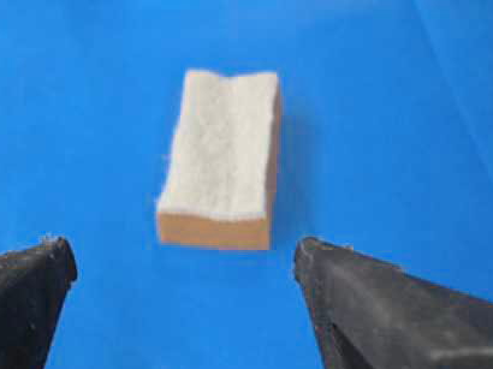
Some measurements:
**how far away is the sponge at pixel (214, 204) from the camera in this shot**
Approx. 38.9 cm

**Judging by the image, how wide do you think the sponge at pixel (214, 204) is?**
Approx. 5.5 cm

